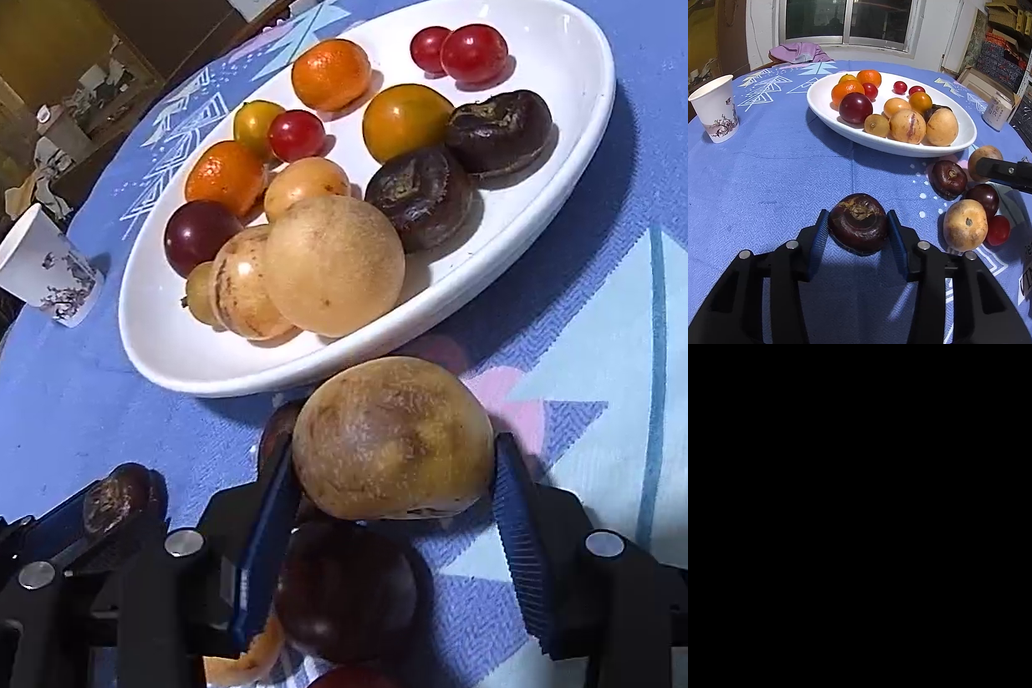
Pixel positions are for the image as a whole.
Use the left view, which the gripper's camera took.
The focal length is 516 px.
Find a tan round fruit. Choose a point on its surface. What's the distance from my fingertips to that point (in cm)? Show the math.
Where the fingertips would meet: pixel (401, 458), depth ≈ 12.9 cm
Tan round fruit: pixel (395, 436), depth ≈ 9.9 cm
Forward = object depth - fingertip depth = 9.9 - 12.9 = -3.0 cm
Right of the fingertips ≈ -0.1 cm
Down from the fingertips ≈ -1.3 cm
Total distance = √(forward² + right² + down²) = √((-3.0)² + (-0.1)² + (-1.3)²) = 3.3 cm
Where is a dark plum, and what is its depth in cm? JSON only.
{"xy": [348, 591], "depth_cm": 11.0}
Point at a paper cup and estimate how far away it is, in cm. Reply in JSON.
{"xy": [47, 269], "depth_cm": 31.5}
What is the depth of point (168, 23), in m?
1.056
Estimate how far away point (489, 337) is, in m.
0.164
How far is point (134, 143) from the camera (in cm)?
55.2
